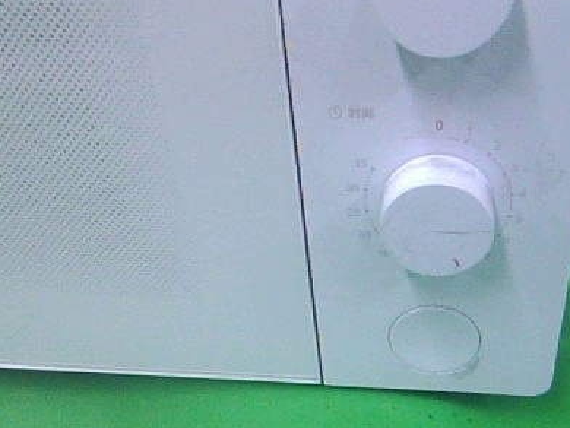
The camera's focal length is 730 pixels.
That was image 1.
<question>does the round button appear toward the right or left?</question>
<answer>Right</answer>
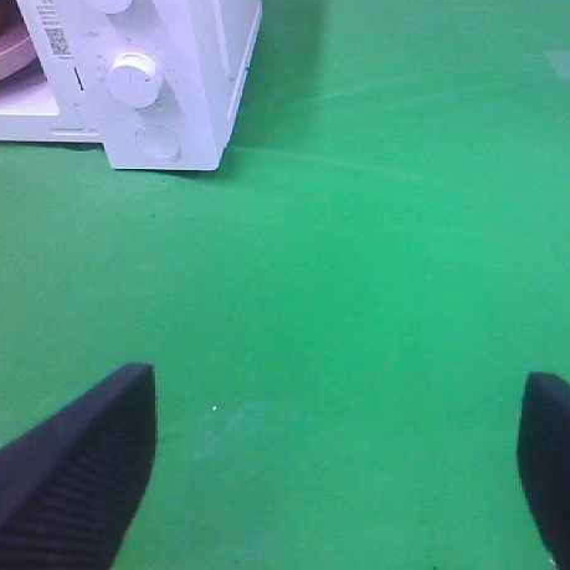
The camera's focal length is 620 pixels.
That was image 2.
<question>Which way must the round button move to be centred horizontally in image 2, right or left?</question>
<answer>Right</answer>
